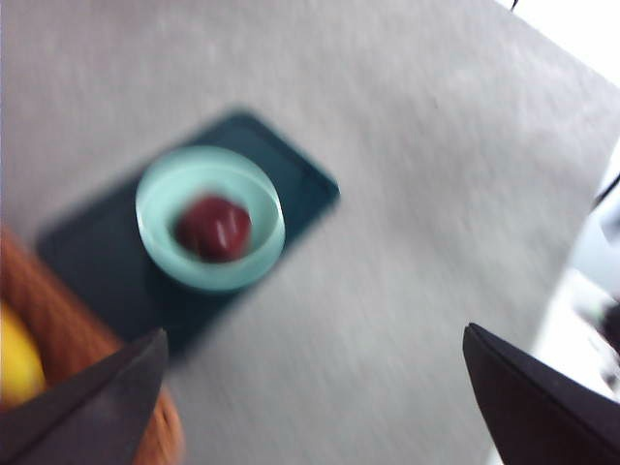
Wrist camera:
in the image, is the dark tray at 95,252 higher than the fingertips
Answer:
Yes.
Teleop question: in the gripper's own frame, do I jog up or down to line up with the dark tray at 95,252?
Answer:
Down.
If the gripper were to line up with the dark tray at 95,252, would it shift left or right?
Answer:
Left.
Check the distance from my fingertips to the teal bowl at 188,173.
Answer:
32.8 cm.
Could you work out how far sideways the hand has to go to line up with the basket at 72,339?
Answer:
Left 17.0 cm.
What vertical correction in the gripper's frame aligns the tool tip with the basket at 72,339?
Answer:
Down 10.5 cm.
